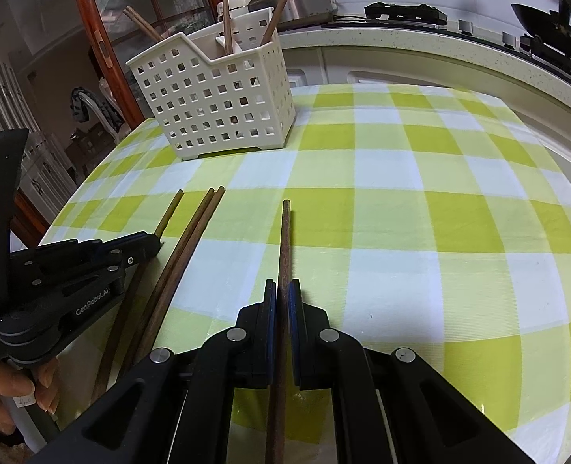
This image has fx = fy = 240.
**Question:** Depth to the cream perforated basket @ 216,102, please.
Options: 43 millimetres | 207 millimetres | 95 millimetres
**Answer:** 207 millimetres

**Question:** Assess if point 422,233 is at a larger distance from the camera than point 277,88.
Options: Yes | No
**Answer:** No

**Question:** Checking: how far is point 84,269 from my camera right now?
Options: 156 millimetres | 106 millimetres
**Answer:** 106 millimetres

**Question:** Tell me the distance from the viewpoint to point 110,342.
Options: 135 millimetres | 249 millimetres | 39 millimetres | 73 millimetres
**Answer:** 135 millimetres

**Question:** Check which of point 462,204 and point 115,140 is farther from the camera.
Options: point 462,204 | point 115,140
**Answer:** point 115,140

**Question:** How far does point 462,204 sit from the cream perforated basket @ 216,102?
Options: 234 millimetres | 496 millimetres
**Answer:** 234 millimetres

